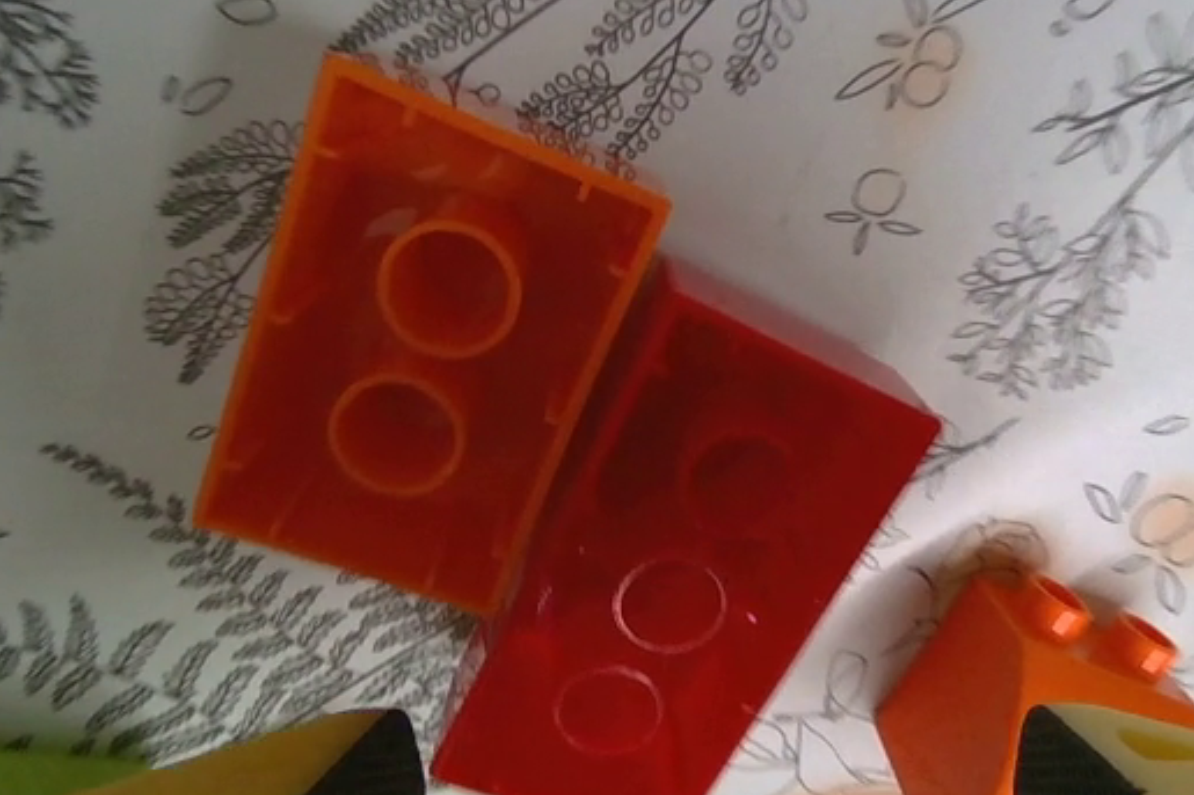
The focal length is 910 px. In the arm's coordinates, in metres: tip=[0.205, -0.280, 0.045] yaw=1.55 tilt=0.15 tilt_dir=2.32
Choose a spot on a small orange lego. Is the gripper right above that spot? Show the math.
Small orange lego: pixel (995, 731)
Going straight down, the gripper lands at: (707, 687)
Gap right in the picture ~ 0.035 m
Gap up in the picture ~ -0.009 m
Picture right, in the arm's axes = (cos(yaw), sin(yaw)) = (cos(1.55), sin(1.55)) = (0.021, 1.000)
Picture up, in the arm's axes = (-sin(yaw), cos(yaw)) = (-1.000, 0.021)
Move = gap right * picture right + gap up * picture up = 0.035 * (0.021, 1.000) + (-0.009) * (-1.000, 0.021) = (0.010, 0.035) m
New position = tip + move = (0.205, -0.280) + (0.010, 0.035) = (0.215, -0.245) m
Length of the move = sqrt(0.010**2 + 0.035**2) = 0.036 m
Lined up (within 0.02 m)? 0.036 >= 0.02, so no
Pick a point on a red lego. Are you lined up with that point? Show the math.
Red lego: pixel (680, 566)
Going straight down, the gripper lands at: (707, 687)
Gap right in the picture ~ -0.002 m
Gap up in the picture ~ 0.015 m
Picture right, in the arm's axes = (cos(yaw), sin(yaw)) = (cos(1.55), sin(1.55)) = (0.021, 1.000)
Picture up, in the arm's axes = (-sin(yaw), cos(yaw)) = (-1.000, 0.021)
Move = gap right * picture right + gap up * picture up = -0.002 * (0.021, 1.000) + 0.015 * (-1.000, 0.021) = (-0.015, -0.002) m
New position = tip + move = (0.205, -0.280) + (-0.015, -0.002) = (0.190, -0.282) m
Length of the move = sqrt((-0.015)**2 + (-0.002)**2) = 0.015 m
Lined up (within 0.02 m)? 0.015 < 0.02, so yes
